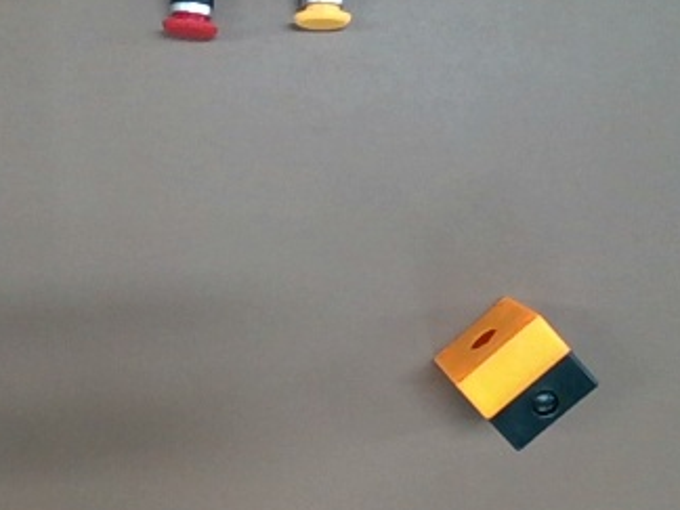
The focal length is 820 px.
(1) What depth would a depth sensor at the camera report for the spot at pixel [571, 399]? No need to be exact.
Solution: Approx. 56 centimetres
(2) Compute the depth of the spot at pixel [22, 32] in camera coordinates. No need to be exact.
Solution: Approx. 56 centimetres
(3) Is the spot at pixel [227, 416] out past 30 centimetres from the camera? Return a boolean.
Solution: True
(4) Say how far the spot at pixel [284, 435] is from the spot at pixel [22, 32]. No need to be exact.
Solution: Approx. 35 centimetres
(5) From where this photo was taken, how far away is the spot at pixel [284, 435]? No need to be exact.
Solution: Approx. 62 centimetres
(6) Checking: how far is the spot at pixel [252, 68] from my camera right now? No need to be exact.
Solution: Approx. 58 centimetres
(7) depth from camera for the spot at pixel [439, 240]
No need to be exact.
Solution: Approx. 61 centimetres
